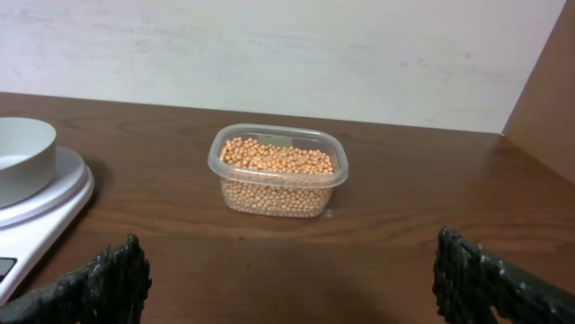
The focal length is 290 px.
Say the bowl seen at (x=27, y=134) is blown rightward. Does it drift toward the edge or the middle of the image?
the middle

Which side of the white scale seen at (x=37, y=219) would you tap to send it toward the middle of the picture, right or left?
left

